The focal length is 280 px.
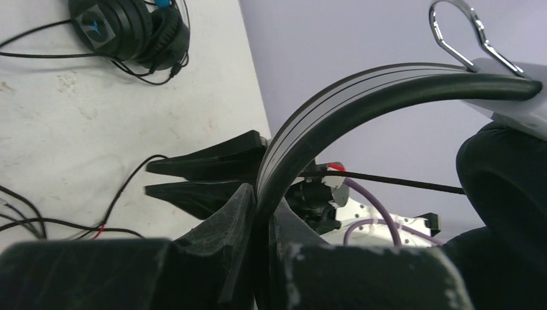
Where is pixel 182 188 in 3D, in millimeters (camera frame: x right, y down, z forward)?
(-90, 30, 280)

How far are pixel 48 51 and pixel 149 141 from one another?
183mm

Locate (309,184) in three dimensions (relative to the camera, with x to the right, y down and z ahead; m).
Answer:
(0.045, 0.031, 0.337)

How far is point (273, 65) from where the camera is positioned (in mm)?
846

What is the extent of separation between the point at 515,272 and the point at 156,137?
49.3cm

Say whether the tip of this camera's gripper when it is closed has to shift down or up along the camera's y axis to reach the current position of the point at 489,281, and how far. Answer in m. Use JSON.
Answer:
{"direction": "down", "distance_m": 0.050}

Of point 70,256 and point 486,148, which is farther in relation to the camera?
point 486,148

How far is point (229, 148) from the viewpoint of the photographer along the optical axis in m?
0.300

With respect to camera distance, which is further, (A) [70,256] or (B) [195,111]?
(B) [195,111]

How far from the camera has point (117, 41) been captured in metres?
0.361

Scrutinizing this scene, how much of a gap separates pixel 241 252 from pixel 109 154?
41.6 centimetres

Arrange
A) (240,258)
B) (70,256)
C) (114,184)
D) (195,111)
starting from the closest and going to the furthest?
(70,256)
(240,258)
(114,184)
(195,111)

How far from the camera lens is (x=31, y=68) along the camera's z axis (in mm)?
339

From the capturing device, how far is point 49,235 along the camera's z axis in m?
0.342

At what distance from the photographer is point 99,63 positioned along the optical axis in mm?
412

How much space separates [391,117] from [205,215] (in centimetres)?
62.0

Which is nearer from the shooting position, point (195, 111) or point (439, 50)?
point (195, 111)

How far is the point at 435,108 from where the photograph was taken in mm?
710

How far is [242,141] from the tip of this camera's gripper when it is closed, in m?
0.158

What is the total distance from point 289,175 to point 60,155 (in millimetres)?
387

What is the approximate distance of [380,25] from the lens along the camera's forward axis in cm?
69.7

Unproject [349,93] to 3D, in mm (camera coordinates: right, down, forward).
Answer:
(29, -24, 105)

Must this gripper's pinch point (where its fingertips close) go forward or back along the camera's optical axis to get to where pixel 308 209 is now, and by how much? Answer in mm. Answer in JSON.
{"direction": "forward", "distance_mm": 211}

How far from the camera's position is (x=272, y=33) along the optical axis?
32.03 inches

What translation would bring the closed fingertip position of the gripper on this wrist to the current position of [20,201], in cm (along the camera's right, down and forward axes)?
(-28.8, 3.3, 17.1)

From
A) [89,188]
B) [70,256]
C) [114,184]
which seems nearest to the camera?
[70,256]

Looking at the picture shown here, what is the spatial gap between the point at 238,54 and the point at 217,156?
1.728 feet
